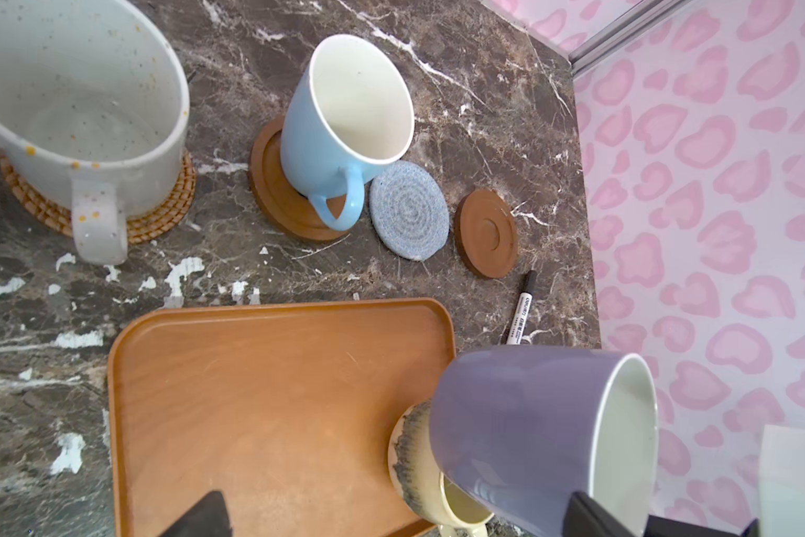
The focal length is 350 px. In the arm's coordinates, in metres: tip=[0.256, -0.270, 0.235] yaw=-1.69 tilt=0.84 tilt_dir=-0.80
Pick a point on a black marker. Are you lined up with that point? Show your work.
Black marker: at (520, 311)
Spot straight below the gripper: (229, 417)
Error right in the picture ≈ 0.353 m
Error up in the picture ≈ 0.106 m
Picture right, in the arm's axes = (cos(yaw), sin(yaw)) = (cos(-1.69), sin(-1.69)) = (-0.119, -0.993)
Picture up, in the arm's axes = (-sin(yaw), cos(yaw)) = (0.993, -0.119)
Move = error right × picture right + error up × picture up = 0.353 × (-0.119, -0.993) + 0.106 × (0.993, -0.119) = (0.063, -0.363) m
Target = tip + move = (0.256, -0.270) + (0.063, -0.363) = (0.319, -0.633) m
Distance to move = √(0.063² + (-0.363)²) = 0.368 m
Lined up (within 0.02 m)? 0.368 ≥ 0.02, so no
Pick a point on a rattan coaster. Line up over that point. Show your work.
Rattan coaster: at (160, 215)
Spot straight below the gripper: (229, 417)
Error right in the picture ≈ -0.056 m
Error up in the picture ≈ 0.140 m
Picture right, in the arm's axes = (cos(yaw), sin(yaw)) = (cos(-1.69), sin(-1.69)) = (-0.119, -0.993)
Picture up, in the arm's axes = (-sin(yaw), cos(yaw)) = (0.993, -0.119)
Move = error right × picture right + error up × picture up = -0.056 × (-0.119, -0.993) + 0.140 × (0.993, -0.119) = (0.146, 0.039) m
Target = tip + move = (0.256, -0.270) + (0.146, 0.039) = (0.402, -0.231) m
Distance to move = √(0.146² + 0.039²) = 0.151 m
Lined up before moving (within 0.02 m)? 0.151 ≥ 0.02, so no
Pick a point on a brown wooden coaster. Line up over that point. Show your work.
Brown wooden coaster: at (279, 201)
Spot straight below the gripper: (229, 417)
Error right in the picture ≈ 0.028 m
Error up in the picture ≈ 0.171 m
Picture right, in the arm's axes = (cos(yaw), sin(yaw)) = (cos(-1.69), sin(-1.69)) = (-0.119, -0.993)
Picture up, in the arm's axes = (-sin(yaw), cos(yaw)) = (0.993, -0.119)
Move = error right × picture right + error up × picture up = 0.028 × (-0.119, -0.993) + 0.171 × (0.993, -0.119) = (0.166, -0.048) m
Target = tip + move = (0.256, -0.270) + (0.166, -0.048) = (0.422, -0.318) m
Distance to move = √(0.166² + (-0.048)²) = 0.173 m
Lined up before moving (within 0.02 m)? 0.173 ≥ 0.02, so no
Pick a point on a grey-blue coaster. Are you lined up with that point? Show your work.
Grey-blue coaster: at (408, 212)
Spot straight below the gripper: (229, 417)
Error right in the picture ≈ 0.168 m
Error up in the picture ≈ 0.193 m
Picture right, in the arm's axes = (cos(yaw), sin(yaw)) = (cos(-1.69), sin(-1.69)) = (-0.119, -0.993)
Picture up, in the arm's axes = (-sin(yaw), cos(yaw)) = (0.993, -0.119)
Move = error right × picture right + error up × picture up = 0.168 × (-0.119, -0.993) + 0.193 × (0.993, -0.119) = (0.172, -0.190) m
Target = tip + move = (0.256, -0.270) + (0.172, -0.190) = (0.428, -0.460) m
Distance to move = √(0.172² + (-0.190)²) = 0.256 m
Lined up (within 0.02 m)? 0.256 ≥ 0.02, so no
